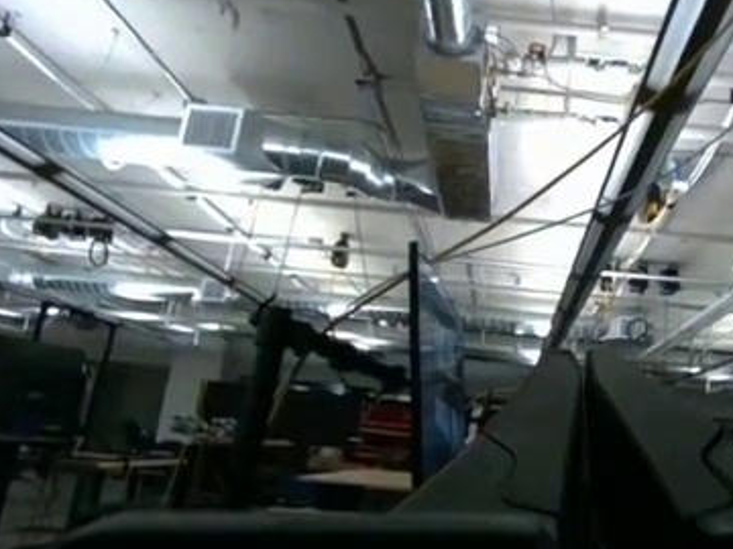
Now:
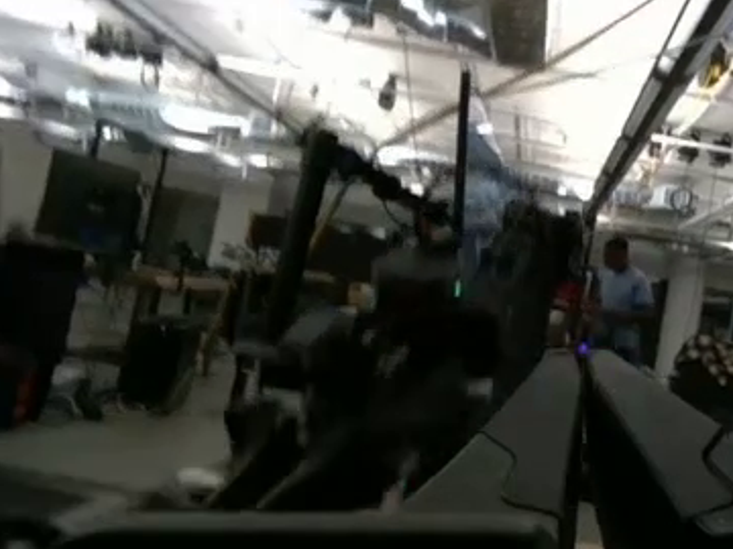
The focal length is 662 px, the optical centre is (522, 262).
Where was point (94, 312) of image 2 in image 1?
[28, 507]
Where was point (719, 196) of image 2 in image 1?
[674, 322]
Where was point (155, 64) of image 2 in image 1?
[105, 241]
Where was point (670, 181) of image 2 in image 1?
[625, 313]
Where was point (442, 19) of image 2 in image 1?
[390, 180]
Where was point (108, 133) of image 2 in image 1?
[53, 313]
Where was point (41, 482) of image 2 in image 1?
out of view
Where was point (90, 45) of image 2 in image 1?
[38, 229]
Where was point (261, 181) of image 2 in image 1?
[214, 347]
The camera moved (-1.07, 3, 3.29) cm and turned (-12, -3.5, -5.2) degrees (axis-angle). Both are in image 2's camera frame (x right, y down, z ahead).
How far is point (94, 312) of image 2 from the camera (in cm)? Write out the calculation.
Match in image 1: (28, 507)
Lens distortion: too large to triangulate
Depth by eye ≈ 470.2 cm
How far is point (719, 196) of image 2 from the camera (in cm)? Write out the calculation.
Match in image 1: (674, 322)
Lens distortion: small
Corrected for the turn = (674, 322) rotated by (12, 3.5, 5.2) degrees = (718, 199)
Parallax in y = 199 − 196 = 3 px, too small to triangulate
Depth by eye ≈ 506.3 cm
